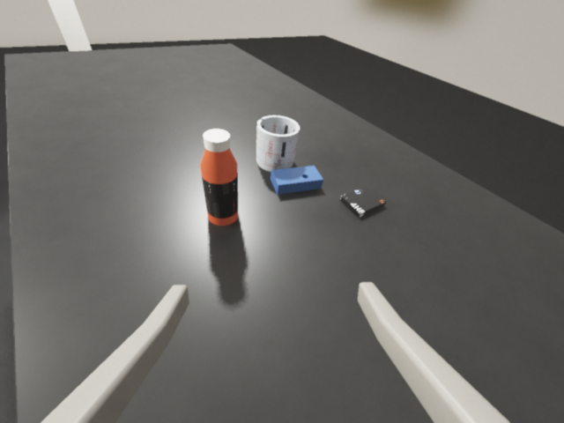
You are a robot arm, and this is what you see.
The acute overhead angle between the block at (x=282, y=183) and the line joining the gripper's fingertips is 16°.
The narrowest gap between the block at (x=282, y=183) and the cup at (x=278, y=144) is 1.6 centimetres.
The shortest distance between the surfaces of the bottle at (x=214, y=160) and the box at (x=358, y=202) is 17.7 centimetres.
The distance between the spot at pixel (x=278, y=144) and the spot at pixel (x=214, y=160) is 16.3 centimetres.
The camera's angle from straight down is 45°.
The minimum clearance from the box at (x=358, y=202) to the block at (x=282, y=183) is 4.0 centimetres.
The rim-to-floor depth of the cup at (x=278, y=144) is 7.1 centimetres.
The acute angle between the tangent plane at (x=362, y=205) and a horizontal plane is 0°.
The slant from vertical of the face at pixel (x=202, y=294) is 90°.
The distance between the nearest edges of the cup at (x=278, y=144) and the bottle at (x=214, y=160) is 11.1 centimetres.
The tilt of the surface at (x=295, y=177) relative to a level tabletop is 0°.
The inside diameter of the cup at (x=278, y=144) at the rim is 6.6 centimetres.
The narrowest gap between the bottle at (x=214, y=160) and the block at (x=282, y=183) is 7.7 centimetres.
